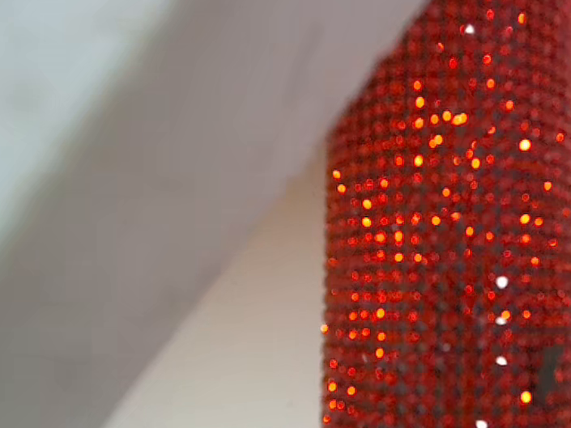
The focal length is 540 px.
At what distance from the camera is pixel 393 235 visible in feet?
0.22

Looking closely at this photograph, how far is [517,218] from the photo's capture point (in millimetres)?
64

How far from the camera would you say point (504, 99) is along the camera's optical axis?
6.7 centimetres

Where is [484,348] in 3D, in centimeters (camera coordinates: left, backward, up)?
(-2.4, -6.1, -1.5)

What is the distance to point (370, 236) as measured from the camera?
0.07 metres

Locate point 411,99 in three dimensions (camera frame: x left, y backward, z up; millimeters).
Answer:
(-17, -71, 14)

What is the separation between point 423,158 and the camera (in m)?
0.07

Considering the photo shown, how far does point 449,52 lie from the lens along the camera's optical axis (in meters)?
0.07

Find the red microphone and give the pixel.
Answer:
(445, 288)

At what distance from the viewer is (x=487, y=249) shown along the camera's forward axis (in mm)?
64

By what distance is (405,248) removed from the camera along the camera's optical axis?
0.07 metres
